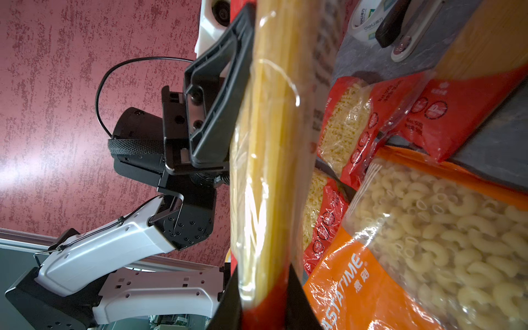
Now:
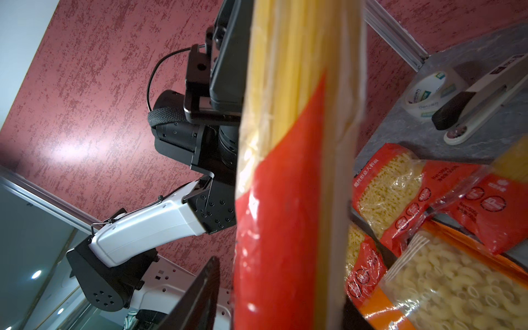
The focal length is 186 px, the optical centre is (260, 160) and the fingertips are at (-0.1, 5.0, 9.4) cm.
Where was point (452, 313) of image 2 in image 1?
[404, 231]
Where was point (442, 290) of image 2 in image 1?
[394, 211]
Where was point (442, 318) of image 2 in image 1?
[395, 237]
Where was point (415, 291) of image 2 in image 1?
[371, 219]
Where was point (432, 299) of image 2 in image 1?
[386, 223]
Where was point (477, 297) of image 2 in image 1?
[425, 209]
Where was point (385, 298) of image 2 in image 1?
[346, 234]
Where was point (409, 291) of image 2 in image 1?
[366, 221]
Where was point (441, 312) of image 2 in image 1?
[395, 232]
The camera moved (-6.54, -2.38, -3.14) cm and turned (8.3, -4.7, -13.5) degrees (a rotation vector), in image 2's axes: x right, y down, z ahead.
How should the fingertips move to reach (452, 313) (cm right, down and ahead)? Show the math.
Match in image 1: (404, 231)
Lens distortion: small
Corrected for the turn = (404, 231) rotated by (-8.3, 4.7, 13.5) degrees = (416, 310)
Disparity in x = 416 - 452 = -36 px
Pixels from centre = 416 - 260 = 156 px
Depth = (focal length × move right - pixels from centre × move ahead) / disparity = (186 × (-6.54) - 156 × (-3.14)) / (-36) = (-1216.44 - (-489.84)) / (-36) = -726.6 / (-36) = 20.2 cm
Right of the camera ≈ 20.9 cm
Down from the camera ≈ 15.7 cm
Offset = (right, down, depth) - fingertips = (20.9, 15.7, 20.2) - (-0.1, 5.0, 9.4) = (21.0, 10.7, 10.8) cm
Would the fingertips close on that exact spot? no
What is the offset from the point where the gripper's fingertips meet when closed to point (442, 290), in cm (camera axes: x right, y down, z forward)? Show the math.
Match in image 1: (394, 211)
Lens distortion: small
Corrected for the turn = (394, 211) rotated by (-8.3, 4.7, 13.5) degrees = (407, 283)
Disparity in x = 407 - 442 = -35 px
Pixels from centre = 407 - 260 = 147 px
Depth = (focal length × move right - pixels from centre × move ahead) / disparity = (186 × (-6.54) - 147 × (-3.14)) / (-35) = (-1216.44 - (-461.58)) / (-35) = -754.86 / (-35) = 21.6 cm
Right of the camera ≈ 21.1 cm
Down from the camera ≈ 14.2 cm
Offset = (right, down, depth) - fingertips = (21.1, 14.2, 21.6) - (-0.1, 5.0, 9.4) = (21.2, 9.2, 12.2) cm
Would the fingertips close on that exact spot? no
